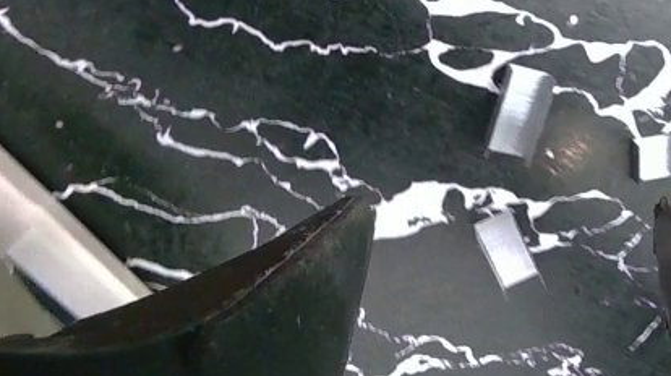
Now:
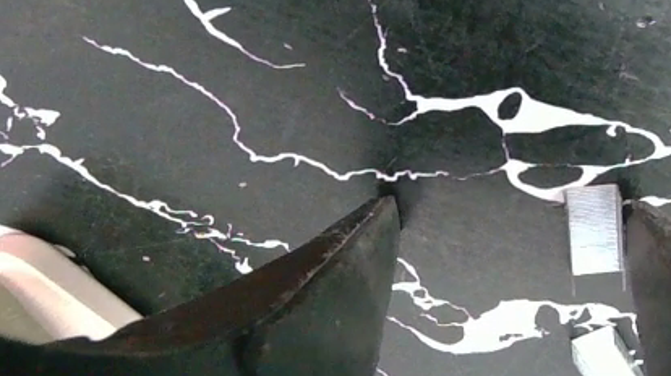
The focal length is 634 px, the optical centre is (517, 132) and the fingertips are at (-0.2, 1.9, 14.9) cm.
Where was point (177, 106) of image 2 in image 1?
out of view
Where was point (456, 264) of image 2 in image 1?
[374, 143]
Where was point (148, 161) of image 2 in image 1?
[80, 16]
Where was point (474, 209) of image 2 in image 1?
[396, 87]
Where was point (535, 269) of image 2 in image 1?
[446, 150]
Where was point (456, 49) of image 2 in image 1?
out of view
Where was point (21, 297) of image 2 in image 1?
out of view
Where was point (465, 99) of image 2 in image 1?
out of view
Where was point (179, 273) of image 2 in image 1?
[93, 142]
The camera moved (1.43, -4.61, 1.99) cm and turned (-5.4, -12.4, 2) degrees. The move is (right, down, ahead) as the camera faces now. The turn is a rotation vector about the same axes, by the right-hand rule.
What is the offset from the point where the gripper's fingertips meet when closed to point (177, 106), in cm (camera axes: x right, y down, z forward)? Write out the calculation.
Same point in image 1: out of view, so can't triangulate
Depth by eye ≈ 13.9 cm
Right of the camera = (x - centre x) × depth / focal length = (177 - 517) × 13.9 / 634 = -7.5 cm
Down from the camera = (y - centre y) × depth / focal length = (106 - 132) × 13.9 / 634 = -0.6 cm
From the fingertips = (right, down, depth) - fingertips = (-7.5, -0.6, 13.9) - (-0.2, 1.9, 14.9) = (-7.3, -2.5, -1.0) cm
Between the fingers? no
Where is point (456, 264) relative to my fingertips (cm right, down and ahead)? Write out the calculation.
Same point in image 1: (374, 143)
Lens distortion: small
With the camera's turn undone = (374, 143) rotated by (5.4, 12.4, -2) degrees = (513, 86)
Shift in y = 86 - 264 = -178 px
Pixels from centre = 86 - 132 = -46 px
Depth = (focal length × move down - pixels from centre × move ahead) / shift = (634 × (-4.61) - (-46) × 1.99) / (-178) = (-2922.74 - (-91.54)) / (-178) = -2831.2 / (-178) = 15.9 cm
Right of the camera = (x - centre x) × depth / focal length = (456 - 517) × 15.9 / 634 = -1.5 cm
Down from the camera = (y - centre y) × depth / focal length = (264 - 132) × 15.9 / 634 = 3.3 cm
From the fingertips = (right, down, depth) - fingertips = (-1.5, 3.3, 15.9) - (-0.2, 1.9, 14.9) = (-1.3, 1.4, 1.0) cm
Between the fingers? maybe
